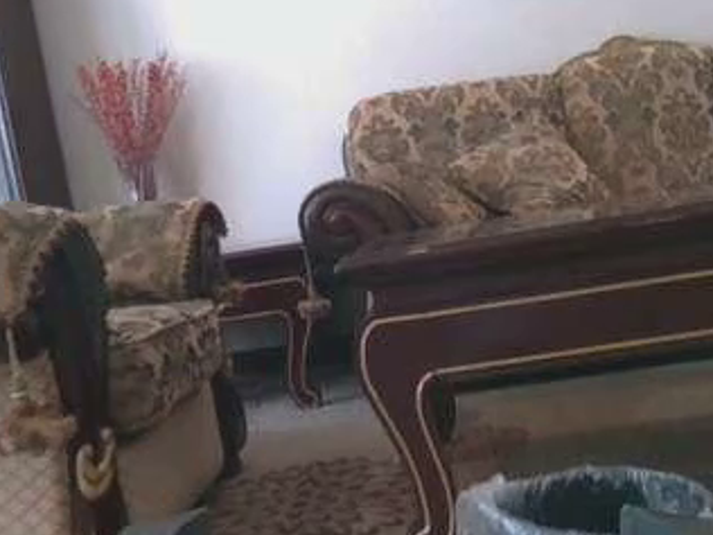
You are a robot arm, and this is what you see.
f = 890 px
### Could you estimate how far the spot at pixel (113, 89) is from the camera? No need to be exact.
From the lens, the spot at pixel (113, 89) is about 11 ft away.

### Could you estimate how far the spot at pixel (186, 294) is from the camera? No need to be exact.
From the lens, the spot at pixel (186, 294) is about 6 ft away.

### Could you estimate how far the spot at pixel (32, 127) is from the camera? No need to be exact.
From the lens, the spot at pixel (32, 127) is about 11 ft away.

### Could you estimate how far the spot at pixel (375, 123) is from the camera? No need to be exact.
From the lens, the spot at pixel (375, 123) is about 10 ft away.

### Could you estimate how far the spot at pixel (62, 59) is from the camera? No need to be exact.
From the lens, the spot at pixel (62, 59) is about 11 ft away.

